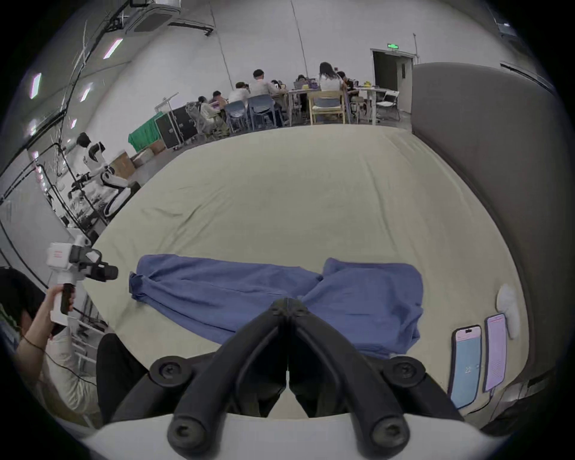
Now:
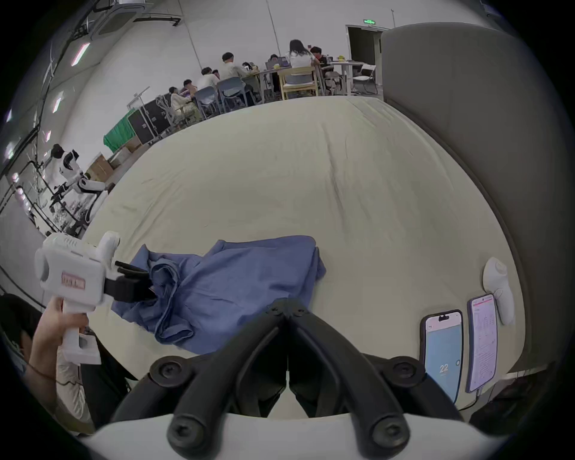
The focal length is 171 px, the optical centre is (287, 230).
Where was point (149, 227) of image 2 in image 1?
[195, 237]
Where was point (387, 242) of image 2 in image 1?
[427, 272]
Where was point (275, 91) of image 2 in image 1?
[302, 112]
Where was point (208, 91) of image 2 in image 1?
[238, 105]
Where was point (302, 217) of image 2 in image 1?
[361, 247]
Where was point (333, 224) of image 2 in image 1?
[387, 255]
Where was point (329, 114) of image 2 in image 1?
[367, 146]
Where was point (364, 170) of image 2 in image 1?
[407, 208]
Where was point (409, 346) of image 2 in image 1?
[442, 353]
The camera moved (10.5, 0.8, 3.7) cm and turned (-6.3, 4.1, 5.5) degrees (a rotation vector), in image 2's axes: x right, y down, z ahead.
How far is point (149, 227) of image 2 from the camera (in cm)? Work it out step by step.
Same point in image 1: (195, 237)
Lens distortion: too large to triangulate
Depth: about 39.5 cm
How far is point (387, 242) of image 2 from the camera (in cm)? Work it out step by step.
Same point in image 1: (427, 272)
Lens distortion: too large to triangulate
Depth: about 25.4 cm
